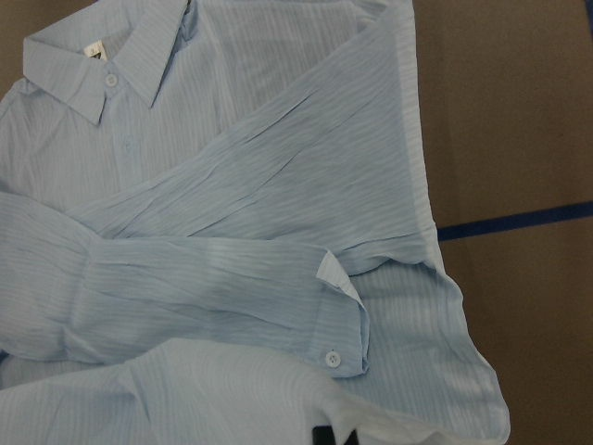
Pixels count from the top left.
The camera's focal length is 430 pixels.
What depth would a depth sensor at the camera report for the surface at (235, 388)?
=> About 20.0 cm.
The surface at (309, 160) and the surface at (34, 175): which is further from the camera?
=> The surface at (34, 175).
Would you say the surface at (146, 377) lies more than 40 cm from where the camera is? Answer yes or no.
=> No.
